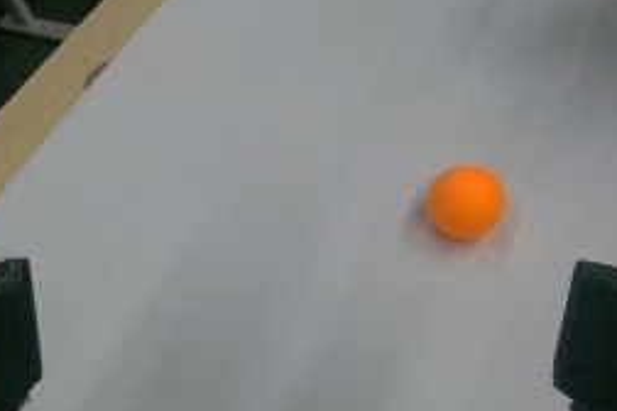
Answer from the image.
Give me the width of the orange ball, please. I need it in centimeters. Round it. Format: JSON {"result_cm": 4}
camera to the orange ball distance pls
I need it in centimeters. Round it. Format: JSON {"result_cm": 28}
